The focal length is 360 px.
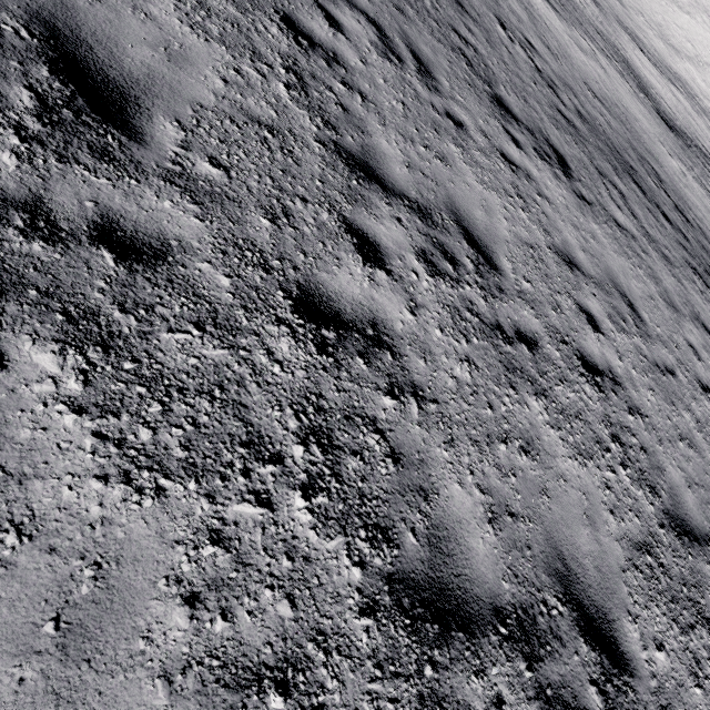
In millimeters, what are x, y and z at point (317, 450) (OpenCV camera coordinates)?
(-245, 632, 2340)

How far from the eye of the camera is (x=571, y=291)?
558 centimetres

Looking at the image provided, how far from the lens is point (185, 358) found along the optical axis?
2.13m

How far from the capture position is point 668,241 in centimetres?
1043

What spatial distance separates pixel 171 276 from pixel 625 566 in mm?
4830

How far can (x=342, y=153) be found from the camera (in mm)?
3883

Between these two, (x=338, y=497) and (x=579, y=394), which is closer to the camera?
(x=338, y=497)

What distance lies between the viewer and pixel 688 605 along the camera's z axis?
150 inches

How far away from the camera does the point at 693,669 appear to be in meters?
3.43

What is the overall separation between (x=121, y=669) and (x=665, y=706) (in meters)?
4.31

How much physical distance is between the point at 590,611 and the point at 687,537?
2436 millimetres

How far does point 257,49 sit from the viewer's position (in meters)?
3.84

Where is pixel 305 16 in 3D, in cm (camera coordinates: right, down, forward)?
(-66, -451, 473)

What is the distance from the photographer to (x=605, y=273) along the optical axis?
6684 mm

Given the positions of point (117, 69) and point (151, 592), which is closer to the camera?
point (151, 592)

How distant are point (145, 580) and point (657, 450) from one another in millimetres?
6076

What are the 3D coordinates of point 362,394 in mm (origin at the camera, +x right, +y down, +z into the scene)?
(55, 301, 2717)

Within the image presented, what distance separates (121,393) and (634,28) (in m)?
69.3

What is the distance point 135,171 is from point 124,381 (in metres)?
1.54

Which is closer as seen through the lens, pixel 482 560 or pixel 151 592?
pixel 151 592

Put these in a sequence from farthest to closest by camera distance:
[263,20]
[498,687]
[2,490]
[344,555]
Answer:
1. [263,20]
2. [498,687]
3. [344,555]
4. [2,490]

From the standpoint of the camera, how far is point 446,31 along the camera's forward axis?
25.5 ft

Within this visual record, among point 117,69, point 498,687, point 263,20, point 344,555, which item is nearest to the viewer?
point 344,555
